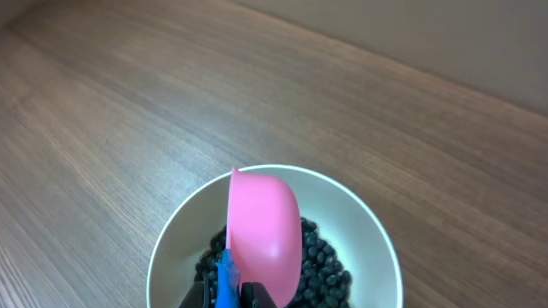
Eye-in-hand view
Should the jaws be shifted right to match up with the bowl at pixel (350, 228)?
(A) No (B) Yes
(B) Yes
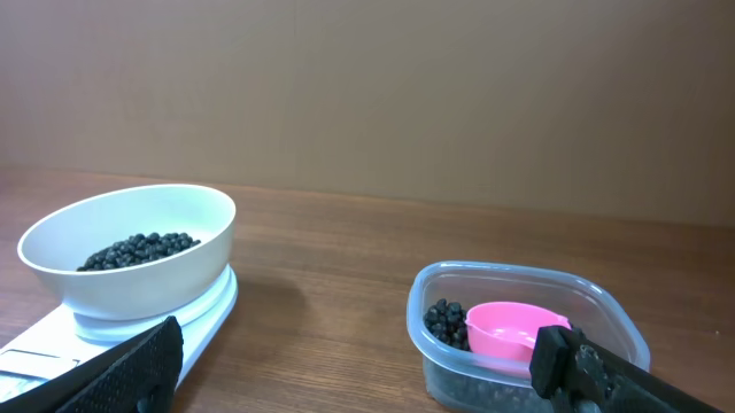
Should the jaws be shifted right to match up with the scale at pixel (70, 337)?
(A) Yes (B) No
(B) No
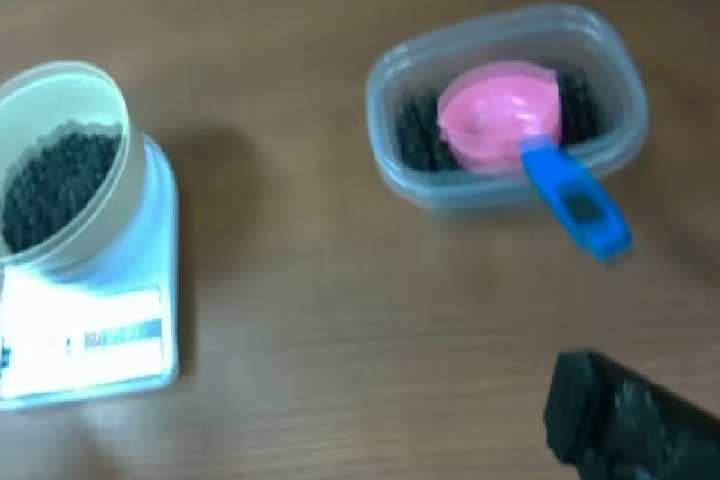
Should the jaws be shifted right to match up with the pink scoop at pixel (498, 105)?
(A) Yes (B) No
(A) Yes
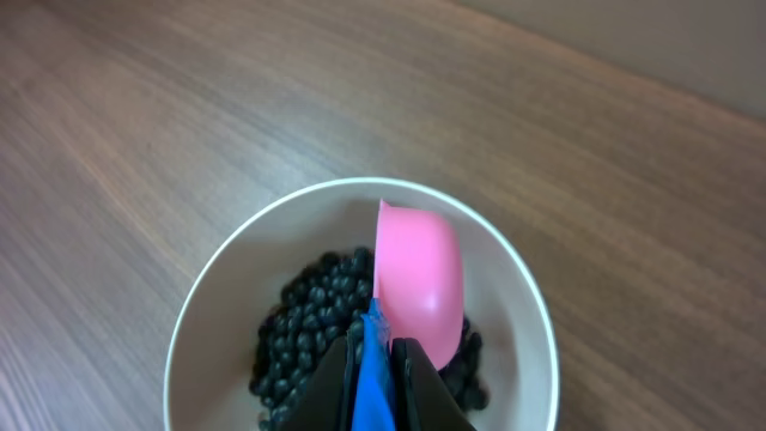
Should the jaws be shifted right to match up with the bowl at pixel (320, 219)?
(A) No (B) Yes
(A) No
